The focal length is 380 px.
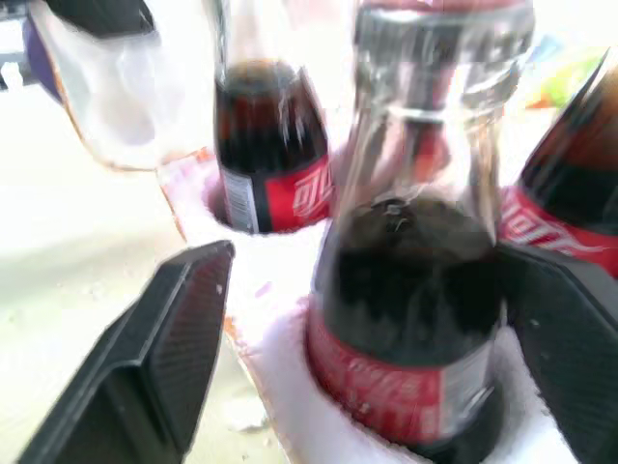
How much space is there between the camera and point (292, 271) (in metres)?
0.140

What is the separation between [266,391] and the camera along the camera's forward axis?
10.3cm

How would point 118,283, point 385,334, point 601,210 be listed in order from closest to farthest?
point 385,334 < point 601,210 < point 118,283

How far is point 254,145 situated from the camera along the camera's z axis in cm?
14.8

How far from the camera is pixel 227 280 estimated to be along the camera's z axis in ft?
0.302

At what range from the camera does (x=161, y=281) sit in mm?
70

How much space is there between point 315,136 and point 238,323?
0.082 m

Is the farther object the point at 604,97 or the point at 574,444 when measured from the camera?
the point at 604,97

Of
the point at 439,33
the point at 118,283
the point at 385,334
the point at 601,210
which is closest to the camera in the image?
the point at 439,33

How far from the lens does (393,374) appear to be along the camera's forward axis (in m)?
0.090

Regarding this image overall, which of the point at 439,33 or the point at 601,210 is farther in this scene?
the point at 601,210

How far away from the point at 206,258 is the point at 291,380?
0.150 ft

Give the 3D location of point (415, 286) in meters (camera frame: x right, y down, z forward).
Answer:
(0.025, 0.012, 0.085)

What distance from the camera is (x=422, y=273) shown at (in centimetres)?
8.5

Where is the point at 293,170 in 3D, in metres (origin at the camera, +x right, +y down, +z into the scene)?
(-0.004, -0.024, 0.153)

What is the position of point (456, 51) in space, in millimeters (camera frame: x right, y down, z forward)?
(27, -32, 67)

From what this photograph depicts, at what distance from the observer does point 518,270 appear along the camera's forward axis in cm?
8.1

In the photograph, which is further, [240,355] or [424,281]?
[240,355]

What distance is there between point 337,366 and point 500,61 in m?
0.078

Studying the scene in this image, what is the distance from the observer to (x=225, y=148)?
15.4cm

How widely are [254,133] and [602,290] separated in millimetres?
118

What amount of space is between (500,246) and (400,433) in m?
0.053

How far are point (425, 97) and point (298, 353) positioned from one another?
0.250ft
